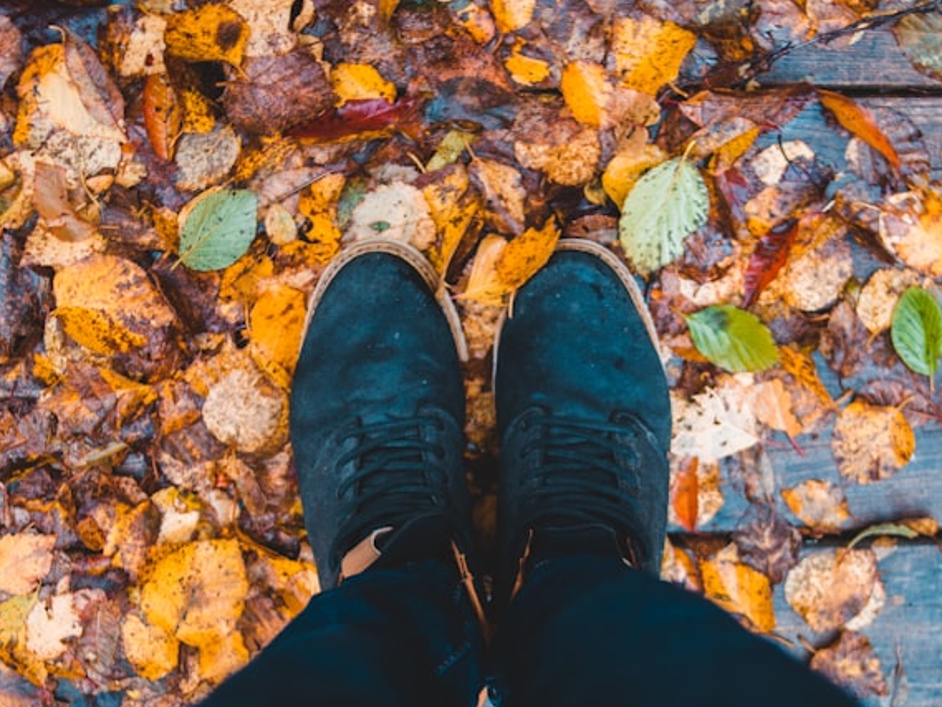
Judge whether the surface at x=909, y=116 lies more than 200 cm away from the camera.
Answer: nope
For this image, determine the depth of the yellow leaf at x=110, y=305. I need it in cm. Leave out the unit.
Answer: 64.2
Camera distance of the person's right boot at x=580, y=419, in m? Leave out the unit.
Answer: 0.658
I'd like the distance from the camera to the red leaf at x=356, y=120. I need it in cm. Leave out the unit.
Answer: 64.1
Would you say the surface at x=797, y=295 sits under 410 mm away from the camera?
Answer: nope
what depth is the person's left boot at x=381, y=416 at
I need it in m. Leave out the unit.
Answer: 0.663
